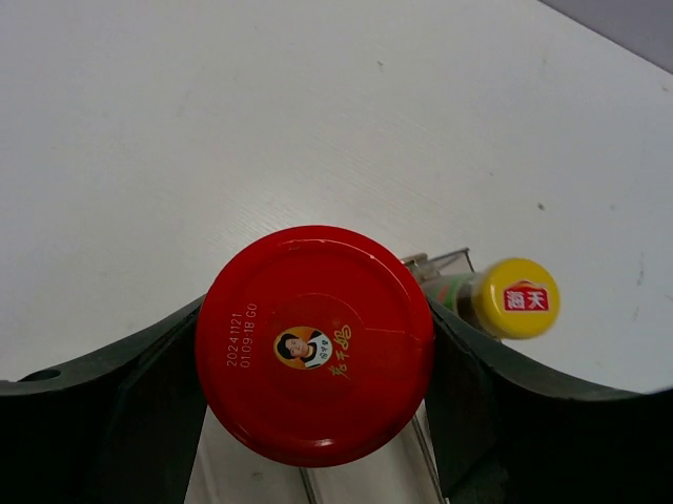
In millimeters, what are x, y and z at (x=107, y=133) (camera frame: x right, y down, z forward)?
(-203, -110, 362)

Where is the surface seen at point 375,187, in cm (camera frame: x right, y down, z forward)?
(3.5, -6.4, 37.4)

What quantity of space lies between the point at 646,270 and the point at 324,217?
12.00 inches

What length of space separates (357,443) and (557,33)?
493mm

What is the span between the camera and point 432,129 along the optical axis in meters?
0.393

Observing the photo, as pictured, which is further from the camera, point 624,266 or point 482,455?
point 624,266

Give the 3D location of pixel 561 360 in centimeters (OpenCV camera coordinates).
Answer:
(19.4, 8.9, 35.4)

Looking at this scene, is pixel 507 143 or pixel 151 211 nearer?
pixel 151 211

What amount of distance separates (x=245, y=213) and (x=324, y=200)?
0.229 ft

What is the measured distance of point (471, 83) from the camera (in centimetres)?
40.9

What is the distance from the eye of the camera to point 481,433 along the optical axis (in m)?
0.083

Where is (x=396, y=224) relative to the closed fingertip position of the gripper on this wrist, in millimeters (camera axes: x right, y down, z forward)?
(60, -47, 219)

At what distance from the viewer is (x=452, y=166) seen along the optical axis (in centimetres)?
38.6

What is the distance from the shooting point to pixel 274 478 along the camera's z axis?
12.28 inches

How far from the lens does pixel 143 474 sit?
8.7 centimetres

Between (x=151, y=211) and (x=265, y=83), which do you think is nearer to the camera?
(x=151, y=211)

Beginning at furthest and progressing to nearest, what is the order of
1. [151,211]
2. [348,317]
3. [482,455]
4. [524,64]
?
1. [524,64]
2. [151,211]
3. [348,317]
4. [482,455]

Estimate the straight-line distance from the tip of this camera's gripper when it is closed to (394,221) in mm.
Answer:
232

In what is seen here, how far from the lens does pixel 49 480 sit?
6.2cm

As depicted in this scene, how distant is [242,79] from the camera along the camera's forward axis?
15.21 inches

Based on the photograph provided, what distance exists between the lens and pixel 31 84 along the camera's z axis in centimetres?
36.5

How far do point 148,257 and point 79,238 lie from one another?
2.35 inches

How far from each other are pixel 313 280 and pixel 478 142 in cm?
34.1

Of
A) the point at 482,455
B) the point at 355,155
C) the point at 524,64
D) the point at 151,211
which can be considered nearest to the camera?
the point at 482,455

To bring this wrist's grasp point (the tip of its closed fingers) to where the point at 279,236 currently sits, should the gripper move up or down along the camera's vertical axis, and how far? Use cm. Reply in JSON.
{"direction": "up", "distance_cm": 2.2}

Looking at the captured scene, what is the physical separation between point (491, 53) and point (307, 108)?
0.203m

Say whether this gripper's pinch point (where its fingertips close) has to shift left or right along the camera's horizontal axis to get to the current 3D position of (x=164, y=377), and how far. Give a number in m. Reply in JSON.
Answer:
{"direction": "left", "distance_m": 0.034}
